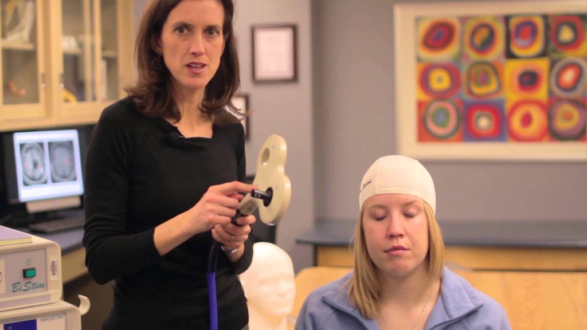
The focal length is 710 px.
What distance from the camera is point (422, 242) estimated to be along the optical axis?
1.38m

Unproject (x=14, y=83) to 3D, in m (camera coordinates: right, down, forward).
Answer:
(-1.30, -0.38, 3.32)

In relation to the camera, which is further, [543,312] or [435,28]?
[435,28]

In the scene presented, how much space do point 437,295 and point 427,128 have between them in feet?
9.98

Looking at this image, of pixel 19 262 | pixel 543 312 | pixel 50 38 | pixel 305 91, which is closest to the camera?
pixel 19 262

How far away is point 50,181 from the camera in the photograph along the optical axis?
11.9 ft

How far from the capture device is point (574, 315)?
223 centimetres

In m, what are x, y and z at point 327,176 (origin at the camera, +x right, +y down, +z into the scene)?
(0.22, 0.07, 4.53)

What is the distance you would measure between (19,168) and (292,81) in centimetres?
163

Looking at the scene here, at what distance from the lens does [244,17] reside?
4.30 meters

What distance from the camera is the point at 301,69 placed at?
4.27 metres

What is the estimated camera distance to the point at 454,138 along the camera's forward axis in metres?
4.38

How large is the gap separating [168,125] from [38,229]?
2286 mm

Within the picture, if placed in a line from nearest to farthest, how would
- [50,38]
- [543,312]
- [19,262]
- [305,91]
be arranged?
[19,262], [543,312], [50,38], [305,91]

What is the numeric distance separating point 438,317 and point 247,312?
1.25ft

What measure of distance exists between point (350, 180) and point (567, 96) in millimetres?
1391

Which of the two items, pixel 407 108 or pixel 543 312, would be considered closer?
pixel 543 312

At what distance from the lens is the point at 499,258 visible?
375 cm

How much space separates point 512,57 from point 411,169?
315 centimetres

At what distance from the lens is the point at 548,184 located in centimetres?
427

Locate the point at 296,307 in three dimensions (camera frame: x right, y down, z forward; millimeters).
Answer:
(10, 464, 2322)

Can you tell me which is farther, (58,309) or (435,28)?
(435,28)

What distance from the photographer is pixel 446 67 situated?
4355 mm
